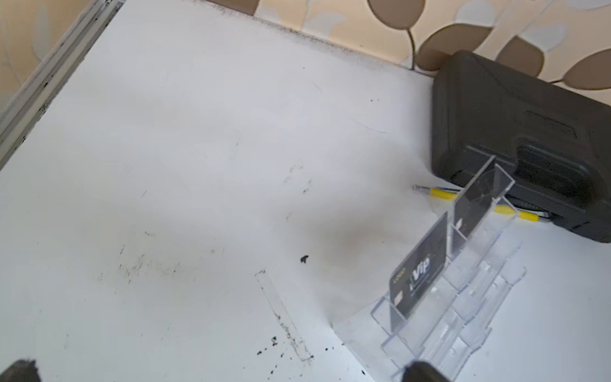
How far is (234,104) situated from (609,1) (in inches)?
19.71

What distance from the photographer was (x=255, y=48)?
534 mm

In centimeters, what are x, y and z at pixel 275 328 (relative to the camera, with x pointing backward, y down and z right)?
(-35.2, 11.9, -3.2)

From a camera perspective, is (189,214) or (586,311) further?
(586,311)

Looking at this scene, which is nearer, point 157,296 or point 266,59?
point 157,296

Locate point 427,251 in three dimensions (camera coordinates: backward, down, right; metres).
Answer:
(-0.323, 0.043, 0.090)

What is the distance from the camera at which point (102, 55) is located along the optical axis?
1.418ft

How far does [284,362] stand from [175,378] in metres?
0.097

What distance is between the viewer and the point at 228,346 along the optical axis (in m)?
0.328

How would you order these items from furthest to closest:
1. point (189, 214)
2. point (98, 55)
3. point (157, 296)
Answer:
point (98, 55) > point (189, 214) > point (157, 296)

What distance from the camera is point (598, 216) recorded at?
51.2cm

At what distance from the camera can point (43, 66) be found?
16.89 inches

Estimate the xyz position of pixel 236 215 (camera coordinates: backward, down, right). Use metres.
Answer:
(-0.393, 0.024, -0.077)

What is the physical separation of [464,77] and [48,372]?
56.3 cm

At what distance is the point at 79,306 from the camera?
0.970 ft

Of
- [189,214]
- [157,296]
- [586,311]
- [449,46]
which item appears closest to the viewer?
[157,296]

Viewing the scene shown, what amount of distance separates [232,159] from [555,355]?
37.9 cm

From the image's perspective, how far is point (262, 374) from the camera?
329mm

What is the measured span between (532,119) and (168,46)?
1.566ft

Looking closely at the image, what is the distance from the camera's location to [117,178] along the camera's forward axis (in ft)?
1.191

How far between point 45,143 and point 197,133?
0.558ft

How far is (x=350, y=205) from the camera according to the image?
17.77 inches

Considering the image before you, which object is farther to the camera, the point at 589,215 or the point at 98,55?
the point at 589,215
